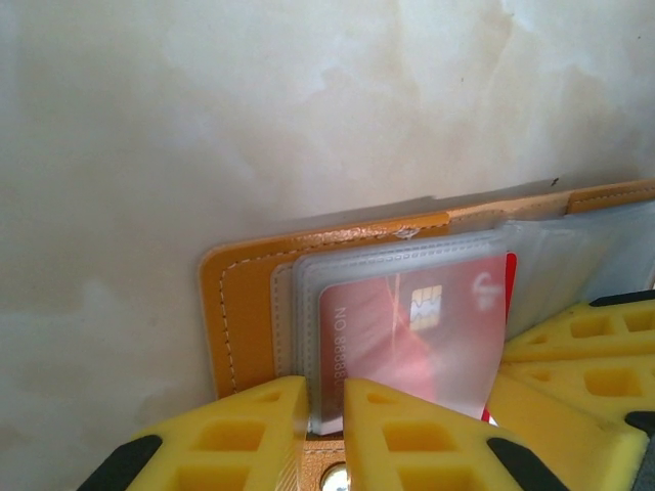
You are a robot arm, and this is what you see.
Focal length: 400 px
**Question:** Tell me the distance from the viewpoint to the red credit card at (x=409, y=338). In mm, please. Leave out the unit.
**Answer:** 96

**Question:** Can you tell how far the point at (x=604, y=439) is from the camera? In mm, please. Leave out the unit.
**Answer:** 80

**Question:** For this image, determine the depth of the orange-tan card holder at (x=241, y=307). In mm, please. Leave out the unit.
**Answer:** 81

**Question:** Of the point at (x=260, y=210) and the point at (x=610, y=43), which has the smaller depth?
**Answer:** point at (x=260, y=210)

